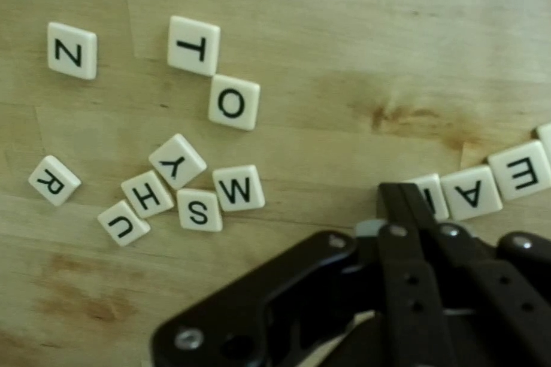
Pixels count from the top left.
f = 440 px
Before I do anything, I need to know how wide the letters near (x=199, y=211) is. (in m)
0.019 metres.
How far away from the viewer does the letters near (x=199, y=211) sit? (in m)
0.192 metres.
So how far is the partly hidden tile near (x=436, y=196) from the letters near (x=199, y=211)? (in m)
0.100 metres.
